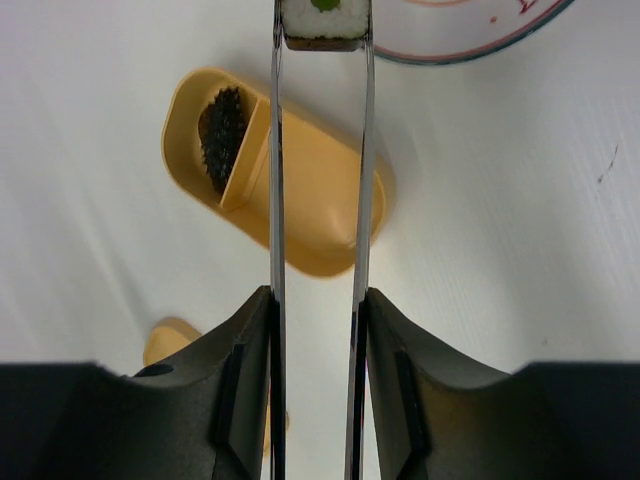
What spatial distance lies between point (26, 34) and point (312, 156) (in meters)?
0.338

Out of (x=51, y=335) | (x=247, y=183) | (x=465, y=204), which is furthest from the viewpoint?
(x=51, y=335)

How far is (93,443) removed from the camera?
3.6 centimetres

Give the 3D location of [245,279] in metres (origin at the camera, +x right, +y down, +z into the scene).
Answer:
(-0.075, 0.034, 0.376)

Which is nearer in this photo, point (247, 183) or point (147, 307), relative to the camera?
point (247, 183)

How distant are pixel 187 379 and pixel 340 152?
25.8cm

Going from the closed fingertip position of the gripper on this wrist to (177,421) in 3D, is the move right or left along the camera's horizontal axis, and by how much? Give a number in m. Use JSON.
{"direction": "left", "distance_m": 0.017}

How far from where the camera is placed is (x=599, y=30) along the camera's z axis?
0.742 feet

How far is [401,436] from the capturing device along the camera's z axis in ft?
0.252

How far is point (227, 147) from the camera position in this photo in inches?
11.92

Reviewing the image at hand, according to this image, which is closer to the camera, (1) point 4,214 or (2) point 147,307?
(2) point 147,307

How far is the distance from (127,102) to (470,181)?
31.9 cm

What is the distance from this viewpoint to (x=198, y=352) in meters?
0.085

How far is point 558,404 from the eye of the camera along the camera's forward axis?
0.106ft

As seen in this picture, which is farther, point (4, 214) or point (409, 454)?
point (4, 214)

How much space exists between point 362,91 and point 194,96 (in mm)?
132

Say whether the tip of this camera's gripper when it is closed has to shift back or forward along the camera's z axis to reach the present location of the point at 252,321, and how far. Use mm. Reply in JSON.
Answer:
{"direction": "back", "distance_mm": 44}

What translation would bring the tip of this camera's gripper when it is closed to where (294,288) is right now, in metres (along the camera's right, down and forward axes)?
(-0.025, 0.021, 0.208)

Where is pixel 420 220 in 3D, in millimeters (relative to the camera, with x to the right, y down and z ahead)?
(73, -18, 296)

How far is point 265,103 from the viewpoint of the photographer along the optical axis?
286mm

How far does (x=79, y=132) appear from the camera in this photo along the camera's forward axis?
40.6 centimetres

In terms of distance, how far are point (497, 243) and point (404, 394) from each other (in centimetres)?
23.6

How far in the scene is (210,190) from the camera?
329mm

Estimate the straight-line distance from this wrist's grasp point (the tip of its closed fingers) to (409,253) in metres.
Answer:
0.172

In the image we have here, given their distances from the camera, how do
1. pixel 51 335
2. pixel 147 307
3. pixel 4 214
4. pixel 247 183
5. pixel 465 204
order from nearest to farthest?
pixel 465 204 → pixel 247 183 → pixel 147 307 → pixel 4 214 → pixel 51 335

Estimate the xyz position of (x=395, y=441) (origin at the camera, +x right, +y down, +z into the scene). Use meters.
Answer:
(0.015, 0.042, 0.083)

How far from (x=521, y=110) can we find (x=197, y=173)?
0.253 meters
